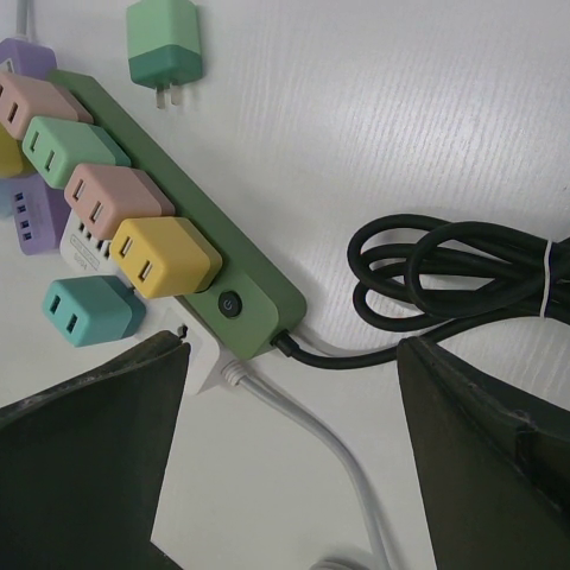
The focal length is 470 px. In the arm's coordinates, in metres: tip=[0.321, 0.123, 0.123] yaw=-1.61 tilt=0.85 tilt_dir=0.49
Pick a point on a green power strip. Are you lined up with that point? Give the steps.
Green power strip: pixel (249, 284)
Where the gripper would land if lowered vertically: (383, 295)
Offset right in the picture: about -0.078 m
Offset up in the picture: about -0.001 m
Picture right, in the arm's axes = (cos(yaw), sin(yaw)) = (cos(-1.61), sin(-1.61)) = (-0.039, -0.999)
Picture up, in the arm's axes = (-sin(yaw), cos(yaw)) = (0.999, -0.039)
Move = offset right * picture right + offset up * picture up = -0.078 * (-0.039, -0.999) + (-0.001) * (0.999, -0.039) = (0.002, 0.078) m
New position = tip + move = (0.321, 0.123) + (0.002, 0.078) = (0.323, 0.201) m
Length of the move = sqrt(0.002^2 + 0.078^2) = 0.078 m
Lined up (within 0.02 m)? 0.078 >= 0.02, so no
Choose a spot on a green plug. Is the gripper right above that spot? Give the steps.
Green plug: pixel (165, 62)
Where the gripper would land if lowered vertically: (383, 295)
Offset right in the picture: about -0.139 m
Offset up in the picture: about 0.126 m
Picture right, in the arm's axes = (cos(yaw), sin(yaw)) = (cos(-1.61), sin(-1.61)) = (-0.039, -0.999)
Picture up, in the arm's axes = (-sin(yaw), cos(yaw)) = (0.999, -0.039)
Move = offset right * picture right + offset up * picture up = -0.139 * (-0.039, -0.999) + 0.126 * (0.999, -0.039) = (0.131, 0.134) m
New position = tip + move = (0.321, 0.123) + (0.131, 0.134) = (0.452, 0.257) m
Length of the move = sqrt(0.131^2 + 0.134^2) = 0.187 m
Lined up (within 0.02 m)? 0.187 >= 0.02, so no
